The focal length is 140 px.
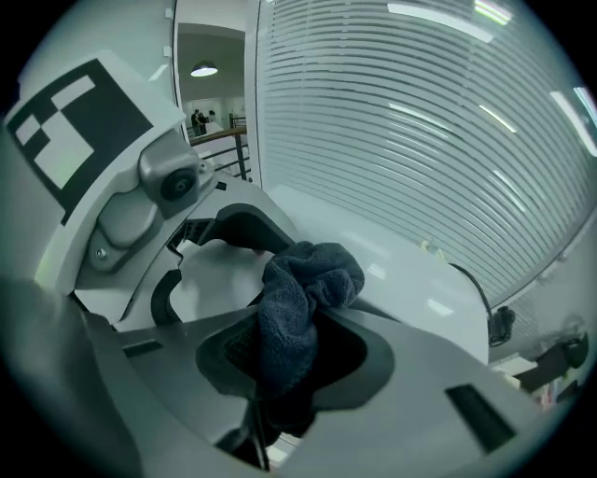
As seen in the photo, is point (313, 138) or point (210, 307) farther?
point (313, 138)

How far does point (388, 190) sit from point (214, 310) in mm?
427

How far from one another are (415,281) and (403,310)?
0.049 m

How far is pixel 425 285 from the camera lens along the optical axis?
14.3 centimetres

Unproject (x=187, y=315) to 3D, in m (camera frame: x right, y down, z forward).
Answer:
(-0.107, 0.075, 0.104)

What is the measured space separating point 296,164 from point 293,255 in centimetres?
41.8

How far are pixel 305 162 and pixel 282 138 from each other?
0.117 meters

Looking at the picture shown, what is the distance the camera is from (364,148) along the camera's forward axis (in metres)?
0.303

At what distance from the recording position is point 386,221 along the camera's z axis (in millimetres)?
374

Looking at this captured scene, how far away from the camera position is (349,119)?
277 millimetres

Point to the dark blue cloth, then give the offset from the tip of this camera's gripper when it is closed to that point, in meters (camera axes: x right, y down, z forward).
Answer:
(306, 279), offset (0.013, -0.021, -0.003)

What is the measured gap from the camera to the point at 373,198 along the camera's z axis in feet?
1.186

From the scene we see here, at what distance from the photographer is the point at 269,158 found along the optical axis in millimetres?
487

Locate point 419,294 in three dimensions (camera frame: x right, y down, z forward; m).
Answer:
(0.149, 0.071, 0.135)

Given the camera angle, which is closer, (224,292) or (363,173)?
(224,292)

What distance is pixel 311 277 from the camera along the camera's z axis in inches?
4.10

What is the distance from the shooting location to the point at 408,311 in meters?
0.122

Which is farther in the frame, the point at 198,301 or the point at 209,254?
the point at 209,254
